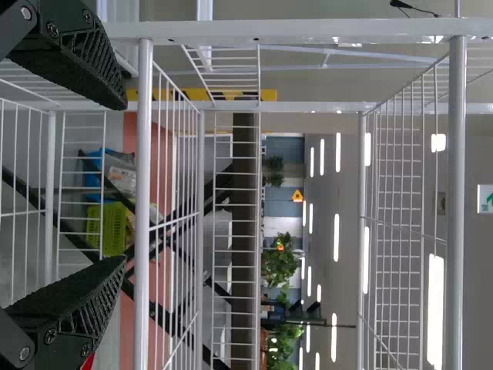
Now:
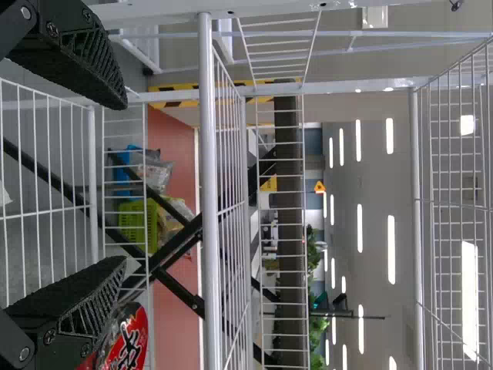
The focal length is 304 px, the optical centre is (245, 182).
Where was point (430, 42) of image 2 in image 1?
[401, 63]
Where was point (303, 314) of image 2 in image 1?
[253, 323]
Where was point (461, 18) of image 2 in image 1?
[428, 46]
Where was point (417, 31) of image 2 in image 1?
[389, 52]
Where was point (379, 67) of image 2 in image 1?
[353, 84]
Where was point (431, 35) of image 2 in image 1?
[402, 57]
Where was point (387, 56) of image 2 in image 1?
[361, 74]
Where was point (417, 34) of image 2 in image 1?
[389, 55]
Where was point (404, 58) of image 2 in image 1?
[376, 77]
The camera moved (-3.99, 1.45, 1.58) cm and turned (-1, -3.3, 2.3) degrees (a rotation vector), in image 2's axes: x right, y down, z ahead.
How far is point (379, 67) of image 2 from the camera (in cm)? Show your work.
In image 1: (353, 84)
Lens distortion: small
Corrected for the turn = (353, 84) rotated by (1, 3.3, -2.3) degrees = (370, 71)
Parallax in x = 370 - 379 = -9 px, too small to triangulate
Estimated depth ≈ 143.9 cm
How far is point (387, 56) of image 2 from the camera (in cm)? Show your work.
In image 1: (361, 74)
Lens distortion: small
Corrected for the turn = (361, 74) rotated by (1, 3.3, -2.3) degrees = (378, 60)
Parallax in x = 378 - 387 = -9 px, too small to triangulate
Estimated depth ≈ 143.4 cm
